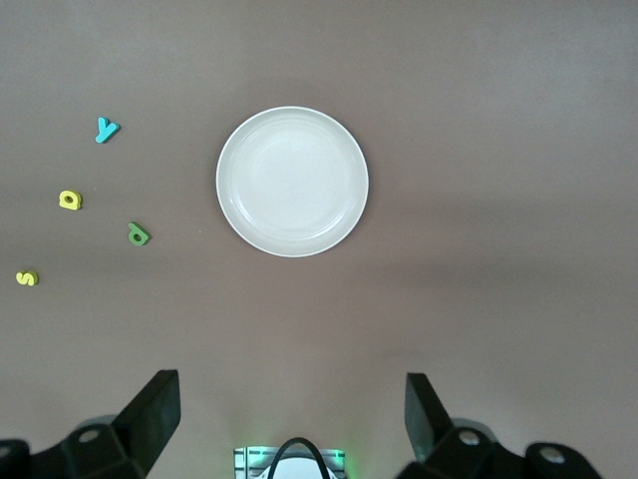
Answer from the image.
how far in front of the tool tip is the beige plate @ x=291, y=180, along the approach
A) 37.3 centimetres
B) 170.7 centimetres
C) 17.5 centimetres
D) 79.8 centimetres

A) 37.3 centimetres

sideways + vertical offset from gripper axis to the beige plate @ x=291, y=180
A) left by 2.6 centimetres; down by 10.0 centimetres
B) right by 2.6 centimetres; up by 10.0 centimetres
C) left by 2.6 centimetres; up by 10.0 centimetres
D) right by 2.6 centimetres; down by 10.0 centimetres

C) left by 2.6 centimetres; up by 10.0 centimetres

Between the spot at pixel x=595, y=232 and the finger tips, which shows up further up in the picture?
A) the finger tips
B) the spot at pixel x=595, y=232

B) the spot at pixel x=595, y=232

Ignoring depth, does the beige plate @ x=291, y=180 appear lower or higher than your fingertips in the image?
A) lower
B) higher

B) higher

